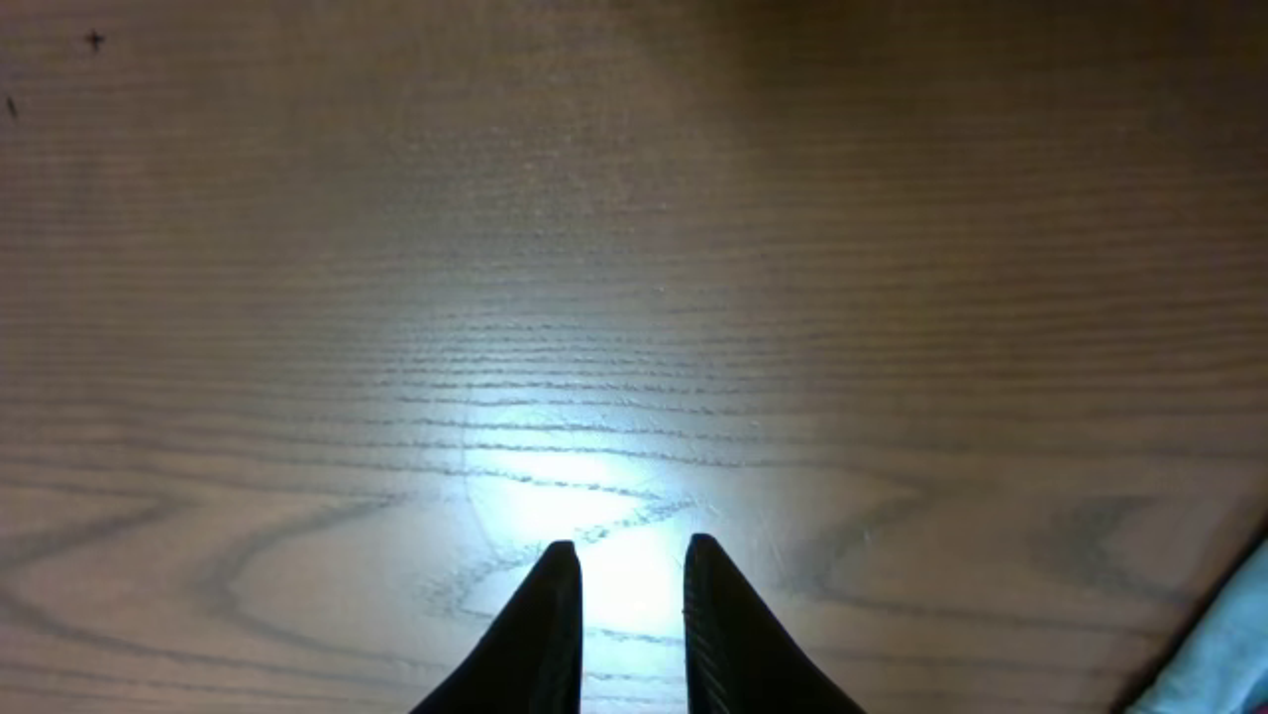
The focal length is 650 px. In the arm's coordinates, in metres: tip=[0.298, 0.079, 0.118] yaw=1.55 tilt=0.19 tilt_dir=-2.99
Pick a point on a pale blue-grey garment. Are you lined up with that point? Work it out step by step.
Pale blue-grey garment: at (1213, 683)
Spot straight below the gripper: (643, 366)
Error right in the picture ~ 0.205 m
Error up in the picture ~ -0.113 m
Picture right, in the arm's axes = (cos(yaw), sin(yaw)) = (cos(1.55), sin(1.55)) = (0.021, 1.000)
Picture up, in the arm's axes = (-sin(yaw), cos(yaw)) = (-1.000, 0.021)
Move = error right * picture right + error up * picture up = 0.205 * (0.021, 1.000) + (-0.113) * (-1.000, 0.021) = (0.117, 0.203) m
New position = tip + move = (0.298, 0.079) + (0.117, 0.203) = (0.415, 0.282) m
Length of the move = sqrt(0.117**2 + 0.203**2) = 0.234 m
Lined up (within 0.02 m)? 0.234 >= 0.02, so no
